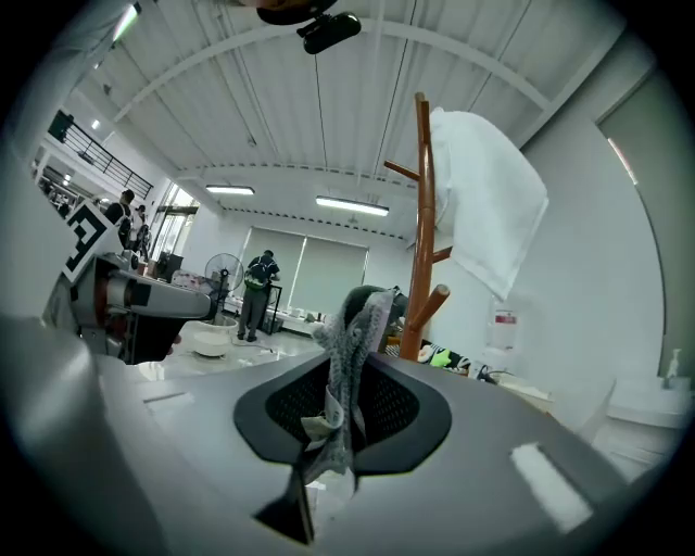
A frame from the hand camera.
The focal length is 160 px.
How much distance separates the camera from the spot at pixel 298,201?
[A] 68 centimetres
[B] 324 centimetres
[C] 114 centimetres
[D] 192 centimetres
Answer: B
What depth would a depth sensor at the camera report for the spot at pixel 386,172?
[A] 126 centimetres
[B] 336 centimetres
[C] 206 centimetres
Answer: C
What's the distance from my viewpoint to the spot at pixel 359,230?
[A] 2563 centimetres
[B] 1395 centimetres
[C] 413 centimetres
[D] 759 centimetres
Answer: C
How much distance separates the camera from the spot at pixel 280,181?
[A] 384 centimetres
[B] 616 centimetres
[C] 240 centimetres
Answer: C
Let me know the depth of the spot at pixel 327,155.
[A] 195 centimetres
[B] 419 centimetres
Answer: A
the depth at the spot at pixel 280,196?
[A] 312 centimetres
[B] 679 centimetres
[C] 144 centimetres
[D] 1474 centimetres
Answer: A
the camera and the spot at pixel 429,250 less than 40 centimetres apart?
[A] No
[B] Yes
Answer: B
